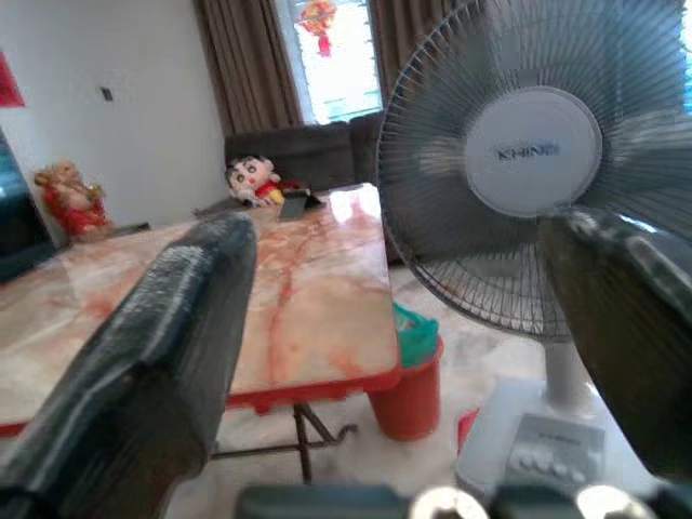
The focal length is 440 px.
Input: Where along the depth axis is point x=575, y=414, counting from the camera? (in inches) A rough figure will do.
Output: It's 22 inches away.
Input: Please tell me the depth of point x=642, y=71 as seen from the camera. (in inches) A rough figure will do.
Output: I'd say 11 inches.
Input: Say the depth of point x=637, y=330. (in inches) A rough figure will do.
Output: 3 inches or so.
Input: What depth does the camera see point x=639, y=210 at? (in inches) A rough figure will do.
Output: It's 12 inches away.
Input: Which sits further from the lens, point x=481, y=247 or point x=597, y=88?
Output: Point x=481, y=247, it's more distant.
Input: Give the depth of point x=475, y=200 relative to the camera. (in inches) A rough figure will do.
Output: 14 inches, roughly.
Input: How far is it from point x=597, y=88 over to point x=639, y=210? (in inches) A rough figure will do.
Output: 4 inches or so.
